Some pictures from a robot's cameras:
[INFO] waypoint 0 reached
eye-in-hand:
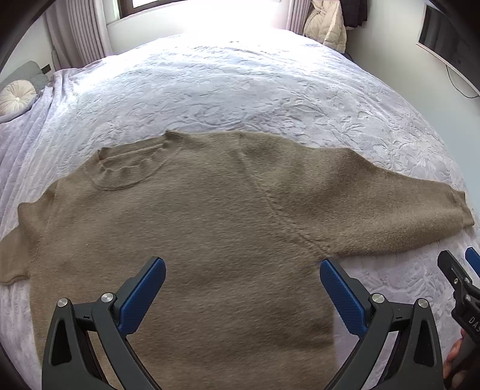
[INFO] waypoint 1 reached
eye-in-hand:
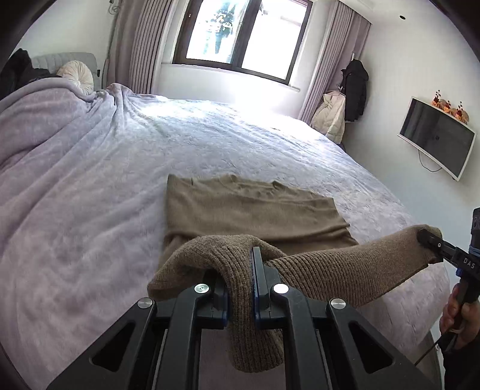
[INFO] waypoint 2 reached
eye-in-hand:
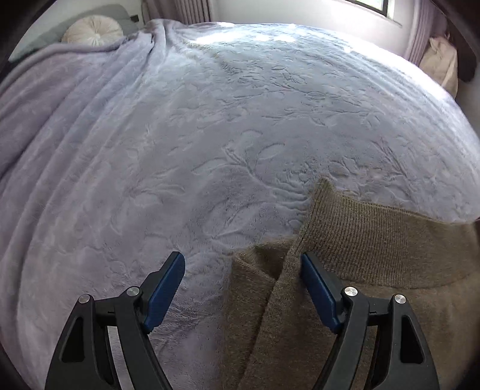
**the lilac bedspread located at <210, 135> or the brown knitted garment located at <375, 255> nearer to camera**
the brown knitted garment

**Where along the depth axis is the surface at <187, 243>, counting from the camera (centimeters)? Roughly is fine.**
14 cm

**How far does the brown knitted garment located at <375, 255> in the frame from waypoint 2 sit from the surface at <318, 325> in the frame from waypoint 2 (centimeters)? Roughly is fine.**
7 cm

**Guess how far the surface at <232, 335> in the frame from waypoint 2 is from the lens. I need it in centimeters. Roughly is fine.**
10 cm

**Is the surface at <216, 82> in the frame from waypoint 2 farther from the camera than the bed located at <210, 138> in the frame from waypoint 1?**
no

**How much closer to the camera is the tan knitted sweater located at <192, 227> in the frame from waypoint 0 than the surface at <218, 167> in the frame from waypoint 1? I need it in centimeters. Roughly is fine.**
35 cm

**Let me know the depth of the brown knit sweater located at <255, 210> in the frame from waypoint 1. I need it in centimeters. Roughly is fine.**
40 cm

